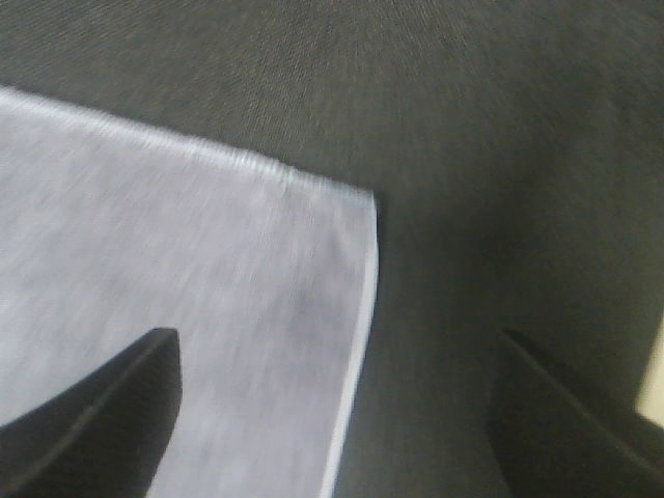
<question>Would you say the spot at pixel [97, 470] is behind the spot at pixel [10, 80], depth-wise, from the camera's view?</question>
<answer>no</answer>
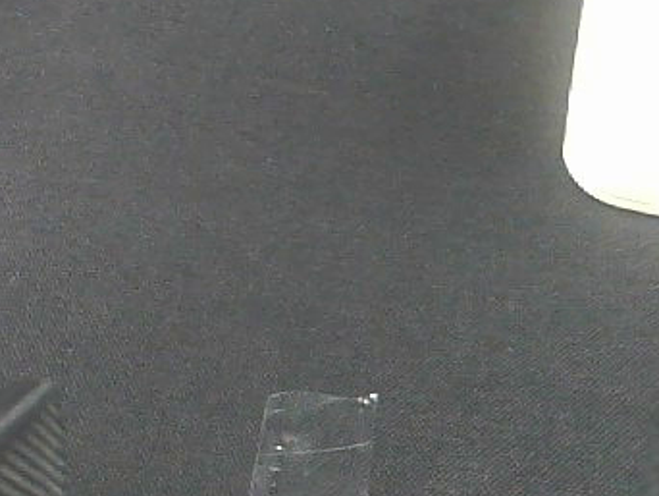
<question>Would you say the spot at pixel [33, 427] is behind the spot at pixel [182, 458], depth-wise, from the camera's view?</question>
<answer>no</answer>
